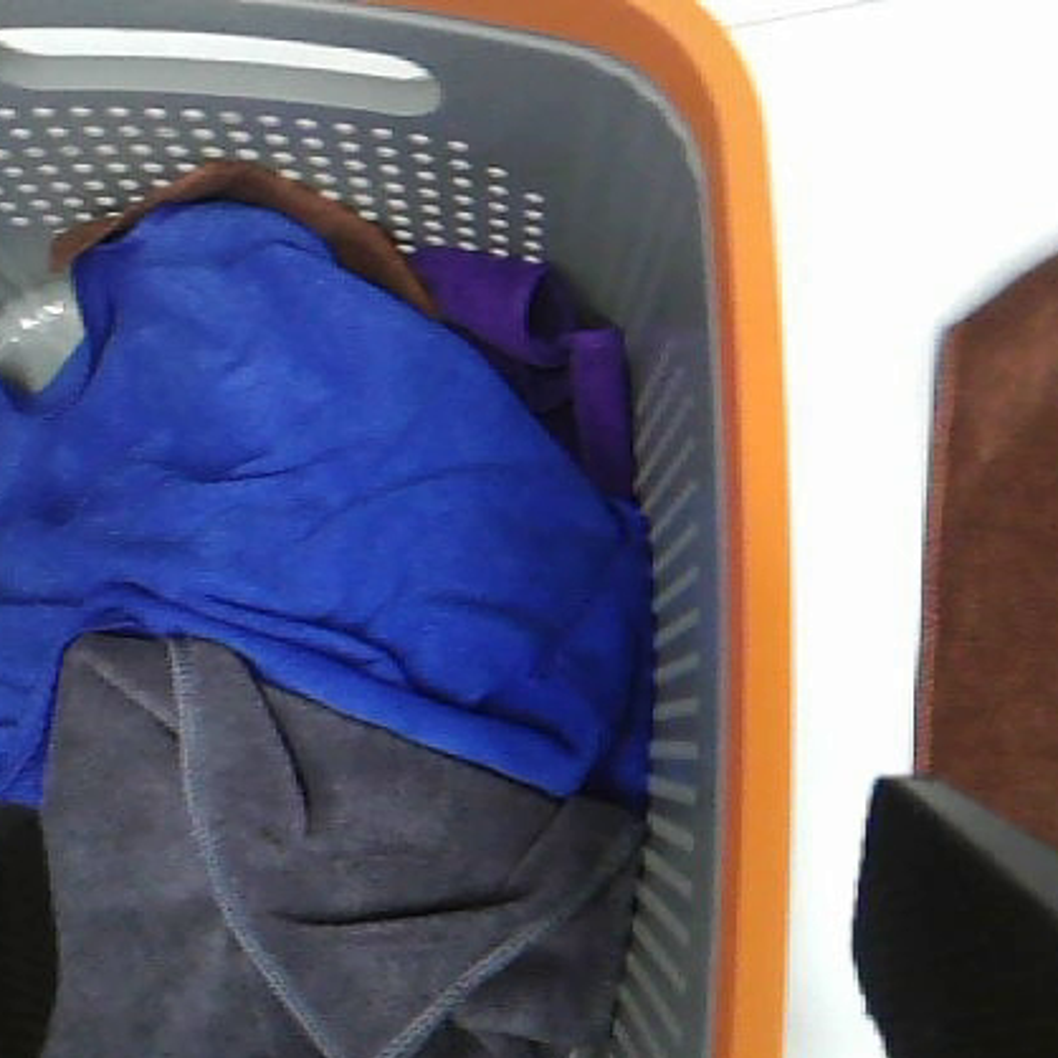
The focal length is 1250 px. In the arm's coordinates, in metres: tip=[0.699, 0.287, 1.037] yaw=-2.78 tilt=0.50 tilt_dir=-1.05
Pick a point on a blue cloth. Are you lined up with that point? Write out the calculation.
Blue cloth: at (246, 482)
Spot straight below the gripper: (493, 775)
Gap right in the image ≈ -0.077 m
Gap up in the image ≈ 0.087 m
Image right, in the arm's axes = (cos(yaw), sin(yaw)) = (cos(-2.78), sin(-2.78)) = (-0.935, -0.354)
Image up, in the arm's axes = (-sin(yaw), cos(yaw)) = (0.354, -0.935)
Move = gap right · image right + gap up · image up = -0.077 · (-0.935, -0.354) + 0.087 · (0.354, -0.935) = (0.103, -0.054) m
Target = tip + move = (0.699, 0.287) + (0.103, -0.054) = (0.802, 0.233) m
Distance to move = √(0.103² + (-0.054)²) = 0.116 m
Lined up (within 0.02 m)? 0.116 ≥ 0.02, so no
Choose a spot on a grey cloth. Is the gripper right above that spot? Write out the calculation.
Grey cloth: at (322, 963)
Spot straight below the gripper: (493, 775)
Gap right in the image ≈ -0.048 m
Gap up in the image ≈ -0.054 m
Image right, in the arm's axes = (cos(yaw), sin(yaw)) = (cos(-2.78), sin(-2.78)) = (-0.935, -0.354)
Image up, in the arm's axes = (-sin(yaw), cos(yaw)) = (0.354, -0.935)
Move = gap right · image right + gap up · image up = -0.048 · (-0.935, -0.354) + (-0.054) · (0.354, -0.935) = (0.026, 0.067) m
Target = tip + move = (0.699, 0.287) + (0.026, 0.067) = (0.725, 0.354) m
Distance to move = √(0.026² + 0.067²) = 0.072 m
Lined up (within 0.02 m)? 0.072 ≥ 0.02, so no
